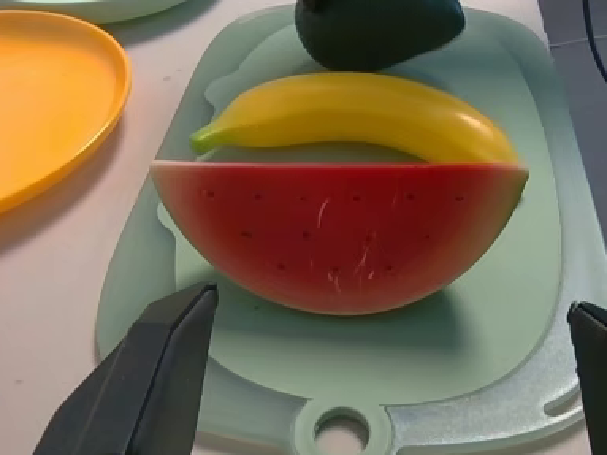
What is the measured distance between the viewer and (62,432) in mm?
82

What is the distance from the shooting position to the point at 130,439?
3.15 inches

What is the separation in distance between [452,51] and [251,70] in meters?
0.126

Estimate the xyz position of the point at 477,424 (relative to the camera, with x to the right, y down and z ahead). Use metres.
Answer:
(0.060, 0.067, 0.207)

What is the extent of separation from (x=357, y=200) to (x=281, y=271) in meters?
0.040

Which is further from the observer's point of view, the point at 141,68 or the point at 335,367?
the point at 141,68

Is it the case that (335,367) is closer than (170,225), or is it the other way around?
(335,367)

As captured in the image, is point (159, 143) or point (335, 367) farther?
point (159, 143)

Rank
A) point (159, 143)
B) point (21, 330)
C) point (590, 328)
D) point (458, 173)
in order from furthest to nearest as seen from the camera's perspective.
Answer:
point (159, 143), point (21, 330), point (458, 173), point (590, 328)

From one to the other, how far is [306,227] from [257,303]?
49mm

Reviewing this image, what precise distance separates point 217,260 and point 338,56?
18.2cm

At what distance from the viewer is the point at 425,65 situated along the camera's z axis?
1.265ft

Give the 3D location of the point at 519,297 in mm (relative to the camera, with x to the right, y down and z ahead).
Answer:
(87, 28, 248)

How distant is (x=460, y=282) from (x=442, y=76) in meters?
0.166

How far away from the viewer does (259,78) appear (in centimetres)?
38.1

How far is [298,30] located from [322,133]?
0.080m

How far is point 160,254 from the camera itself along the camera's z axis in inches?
11.04

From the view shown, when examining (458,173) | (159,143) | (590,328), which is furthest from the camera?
(159,143)

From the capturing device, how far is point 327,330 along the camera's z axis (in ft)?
0.790

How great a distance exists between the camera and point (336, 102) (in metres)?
0.324

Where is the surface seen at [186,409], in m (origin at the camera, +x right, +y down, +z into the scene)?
(-0.020, 0.031, 0.105)

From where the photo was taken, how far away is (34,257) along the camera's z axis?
0.948 feet

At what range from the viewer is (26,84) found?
0.386 metres
